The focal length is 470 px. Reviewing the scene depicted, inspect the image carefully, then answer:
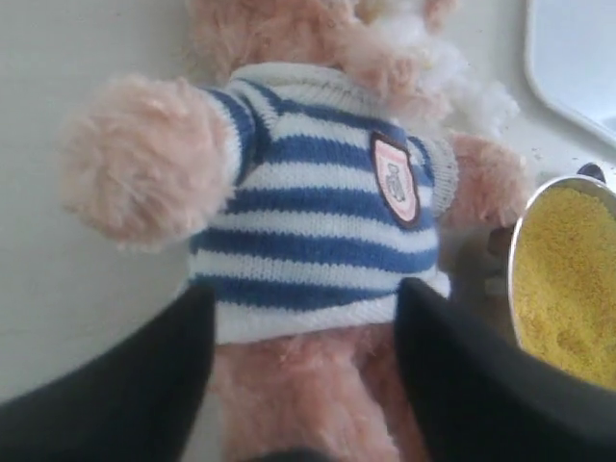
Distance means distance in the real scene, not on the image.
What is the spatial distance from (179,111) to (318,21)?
71mm

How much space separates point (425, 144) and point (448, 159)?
1.3cm

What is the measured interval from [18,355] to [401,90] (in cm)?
17.8

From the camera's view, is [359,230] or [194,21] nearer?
[359,230]

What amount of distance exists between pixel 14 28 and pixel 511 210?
0.243 m

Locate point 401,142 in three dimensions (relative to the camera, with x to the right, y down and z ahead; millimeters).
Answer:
(40, -28, 196)

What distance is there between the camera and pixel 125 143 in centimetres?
11.7

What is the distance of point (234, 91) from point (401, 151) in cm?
7.2

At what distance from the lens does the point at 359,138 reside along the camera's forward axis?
6.83 inches

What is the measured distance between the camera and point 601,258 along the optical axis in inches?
11.41

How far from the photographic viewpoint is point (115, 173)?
115 mm

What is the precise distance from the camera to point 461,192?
229 mm

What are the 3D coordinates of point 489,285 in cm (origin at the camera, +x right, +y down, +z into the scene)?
(9.5, 3.9, 24.6)

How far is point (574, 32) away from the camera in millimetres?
414

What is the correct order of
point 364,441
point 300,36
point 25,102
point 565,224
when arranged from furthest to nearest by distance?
point 565,224 → point 25,102 → point 300,36 → point 364,441

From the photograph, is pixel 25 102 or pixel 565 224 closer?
pixel 25 102

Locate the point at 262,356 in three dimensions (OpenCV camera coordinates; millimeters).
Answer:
(-14, 48, 155)

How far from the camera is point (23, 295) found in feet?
0.629

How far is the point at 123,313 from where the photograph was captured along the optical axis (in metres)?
0.206

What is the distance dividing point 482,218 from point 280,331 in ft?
0.420

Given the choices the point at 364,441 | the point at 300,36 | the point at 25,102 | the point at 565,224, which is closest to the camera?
the point at 364,441

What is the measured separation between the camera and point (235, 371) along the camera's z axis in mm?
159

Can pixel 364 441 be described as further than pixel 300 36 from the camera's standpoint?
No
